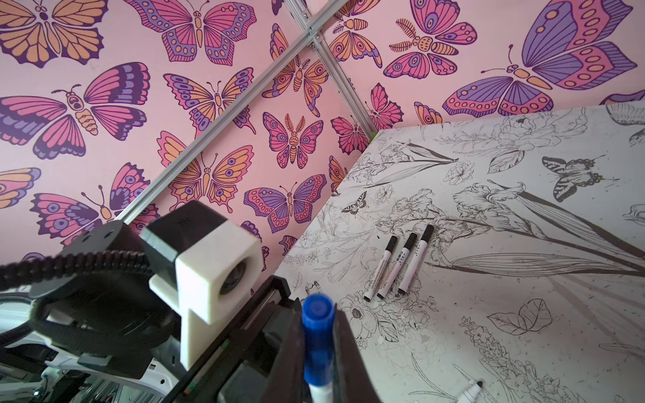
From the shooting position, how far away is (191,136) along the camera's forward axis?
60.8 centimetres

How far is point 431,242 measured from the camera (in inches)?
16.89

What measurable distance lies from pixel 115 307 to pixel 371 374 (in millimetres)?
358

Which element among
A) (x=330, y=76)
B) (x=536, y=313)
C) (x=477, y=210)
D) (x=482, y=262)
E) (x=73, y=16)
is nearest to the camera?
(x=536, y=313)

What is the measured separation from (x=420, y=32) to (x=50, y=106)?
821 millimetres

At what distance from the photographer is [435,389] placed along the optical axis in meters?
0.30

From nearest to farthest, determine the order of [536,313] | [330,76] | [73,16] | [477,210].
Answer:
1. [536,313]
2. [477,210]
3. [73,16]
4. [330,76]

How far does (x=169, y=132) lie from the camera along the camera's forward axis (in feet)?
1.91

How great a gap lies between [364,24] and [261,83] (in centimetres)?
31.1

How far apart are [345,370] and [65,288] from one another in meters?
0.16

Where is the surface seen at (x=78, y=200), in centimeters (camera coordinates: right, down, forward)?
(-54.5, 1.0, 51.9)

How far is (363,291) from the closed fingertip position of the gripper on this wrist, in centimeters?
39.8

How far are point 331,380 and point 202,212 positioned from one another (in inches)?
3.50

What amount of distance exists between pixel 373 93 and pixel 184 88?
557 mm

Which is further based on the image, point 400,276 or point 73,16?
point 73,16

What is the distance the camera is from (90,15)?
489mm

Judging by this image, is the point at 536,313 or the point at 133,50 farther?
the point at 133,50

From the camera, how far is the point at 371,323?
407mm

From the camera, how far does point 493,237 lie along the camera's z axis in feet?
1.20

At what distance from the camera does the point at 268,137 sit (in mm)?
705

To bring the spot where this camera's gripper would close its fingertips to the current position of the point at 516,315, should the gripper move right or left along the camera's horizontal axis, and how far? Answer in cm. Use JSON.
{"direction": "right", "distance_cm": 25.9}

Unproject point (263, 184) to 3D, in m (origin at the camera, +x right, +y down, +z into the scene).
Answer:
(-0.168, -0.034, 0.718)

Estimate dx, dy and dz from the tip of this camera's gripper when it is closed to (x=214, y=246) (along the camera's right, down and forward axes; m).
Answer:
(-0.043, -0.030, 0.004)

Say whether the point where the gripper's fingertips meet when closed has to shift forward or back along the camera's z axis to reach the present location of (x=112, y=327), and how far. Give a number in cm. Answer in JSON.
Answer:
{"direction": "forward", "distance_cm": 5.4}

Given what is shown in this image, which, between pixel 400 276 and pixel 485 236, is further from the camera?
pixel 400 276

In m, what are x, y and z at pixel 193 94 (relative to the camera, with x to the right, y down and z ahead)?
(-0.323, -0.250, 0.597)

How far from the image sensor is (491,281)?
1.089ft
